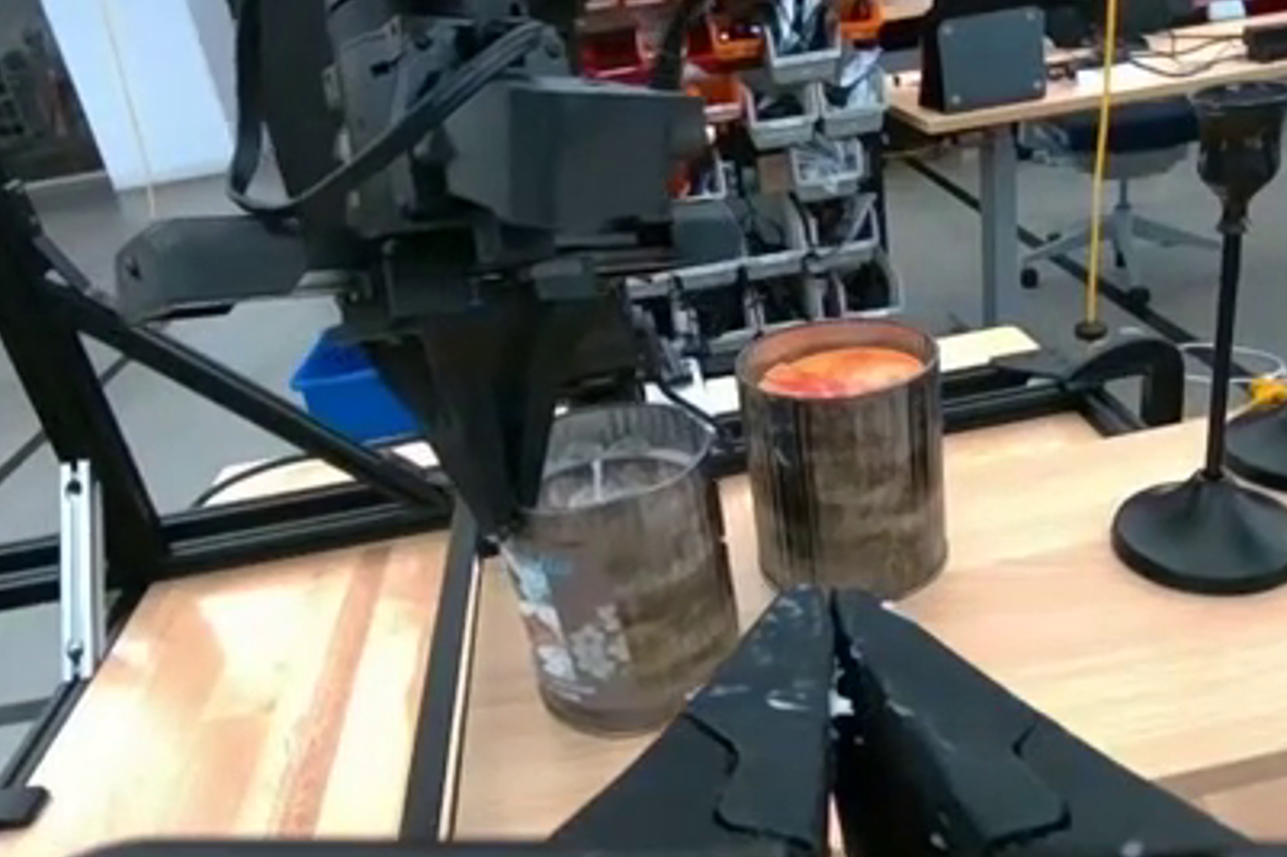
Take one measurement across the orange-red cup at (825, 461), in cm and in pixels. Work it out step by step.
Actual span: about 7.1 cm
Edges: (750, 468), (942, 452)
Span in the image = sqrt((942 - 750)^2 + (468 - 452)^2) = 193 px
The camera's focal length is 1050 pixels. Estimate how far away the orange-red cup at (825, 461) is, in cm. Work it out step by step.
Depth = focal length * actual span / span in the image = 1050 * 7.1 / 193 = 38.6 cm
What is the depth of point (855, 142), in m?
2.33
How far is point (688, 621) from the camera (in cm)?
33.0
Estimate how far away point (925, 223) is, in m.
4.03
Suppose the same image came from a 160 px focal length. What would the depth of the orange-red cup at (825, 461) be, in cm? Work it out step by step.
Depth = focal length * actual span / span in the image = 160 * 7.1 / 193 = 5.9 cm
